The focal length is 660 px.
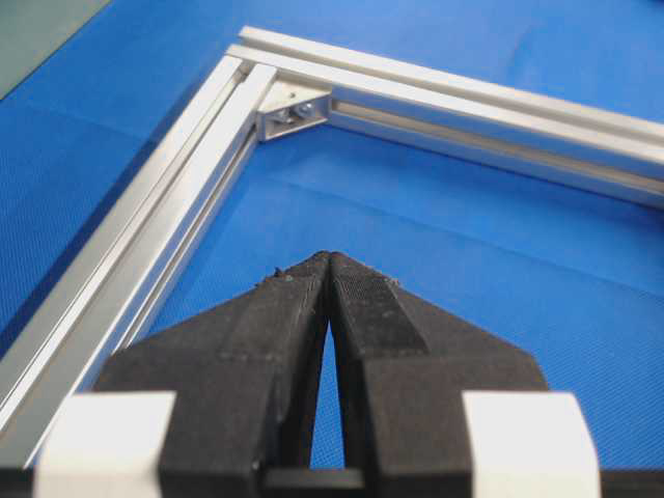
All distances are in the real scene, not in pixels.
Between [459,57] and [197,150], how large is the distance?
0.18 metres

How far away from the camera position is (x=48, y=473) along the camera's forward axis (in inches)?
2.53

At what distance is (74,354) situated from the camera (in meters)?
0.23

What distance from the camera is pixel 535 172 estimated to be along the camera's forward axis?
0.32 metres

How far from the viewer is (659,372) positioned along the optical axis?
255mm

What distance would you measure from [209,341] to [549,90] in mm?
341

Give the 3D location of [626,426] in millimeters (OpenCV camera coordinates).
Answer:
(112, 66, 240)

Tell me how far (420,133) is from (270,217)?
89 mm

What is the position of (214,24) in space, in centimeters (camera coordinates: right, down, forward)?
(-6.5, -13.6, 40.6)

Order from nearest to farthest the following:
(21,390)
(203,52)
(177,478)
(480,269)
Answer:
(177,478)
(21,390)
(480,269)
(203,52)

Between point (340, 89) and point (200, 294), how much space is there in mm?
129

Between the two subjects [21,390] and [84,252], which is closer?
[21,390]

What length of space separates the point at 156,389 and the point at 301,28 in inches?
14.44

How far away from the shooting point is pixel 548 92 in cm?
37.5

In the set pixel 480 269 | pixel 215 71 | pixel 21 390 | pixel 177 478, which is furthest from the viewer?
pixel 215 71

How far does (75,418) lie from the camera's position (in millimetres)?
69

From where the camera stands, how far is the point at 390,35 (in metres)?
0.41

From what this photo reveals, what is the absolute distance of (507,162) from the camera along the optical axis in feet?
1.05

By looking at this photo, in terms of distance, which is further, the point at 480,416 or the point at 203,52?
the point at 203,52

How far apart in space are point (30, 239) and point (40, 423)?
106 millimetres

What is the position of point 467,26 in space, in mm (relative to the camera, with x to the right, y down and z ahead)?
(93, -139, 418)

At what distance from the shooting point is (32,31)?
15.41 inches

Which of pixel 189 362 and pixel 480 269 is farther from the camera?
pixel 480 269
